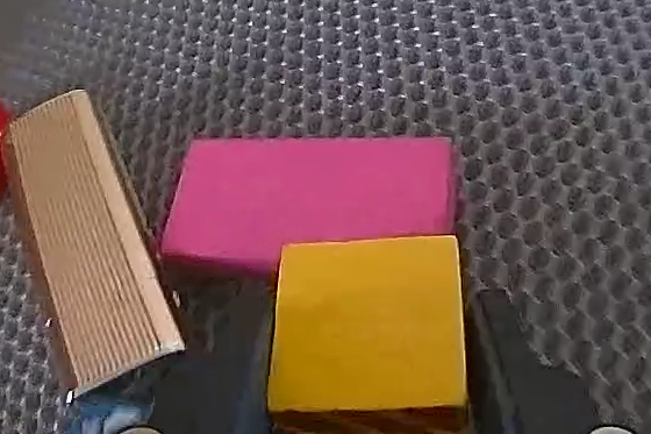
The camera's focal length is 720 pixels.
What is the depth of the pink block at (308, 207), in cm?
14.6
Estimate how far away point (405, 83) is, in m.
0.19
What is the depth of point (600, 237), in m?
0.16
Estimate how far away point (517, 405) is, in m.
0.09
